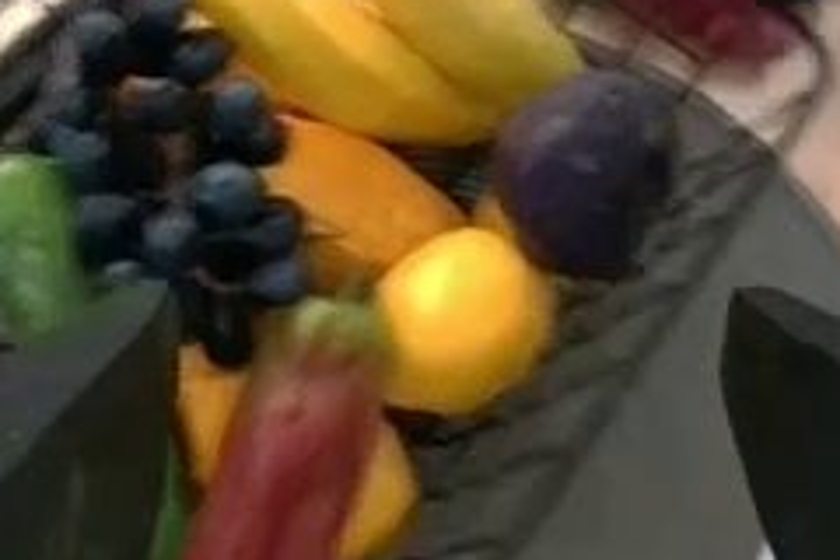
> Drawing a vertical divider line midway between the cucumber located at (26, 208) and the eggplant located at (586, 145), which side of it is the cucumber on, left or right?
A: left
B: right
A
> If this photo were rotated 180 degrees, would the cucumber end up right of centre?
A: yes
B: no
A
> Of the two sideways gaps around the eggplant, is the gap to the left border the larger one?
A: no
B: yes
B
